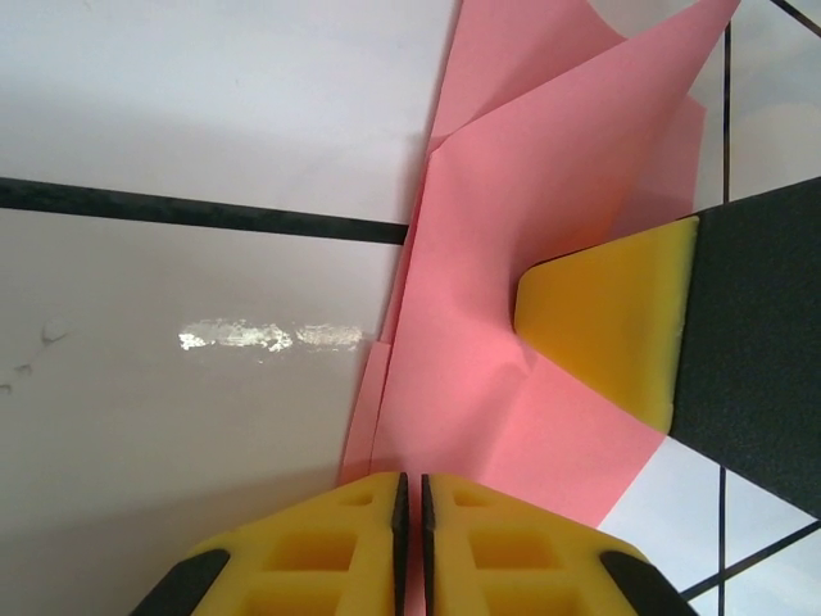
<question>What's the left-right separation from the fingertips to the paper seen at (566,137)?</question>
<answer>About 0.036 m to the right.</answer>
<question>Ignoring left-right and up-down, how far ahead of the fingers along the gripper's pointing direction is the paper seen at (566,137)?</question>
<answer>0.058 m from the fingertips.</answer>
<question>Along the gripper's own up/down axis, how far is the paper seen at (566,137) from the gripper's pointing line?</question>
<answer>Move 0.056 m up.</answer>
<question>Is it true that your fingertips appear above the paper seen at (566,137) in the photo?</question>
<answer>No.</answer>
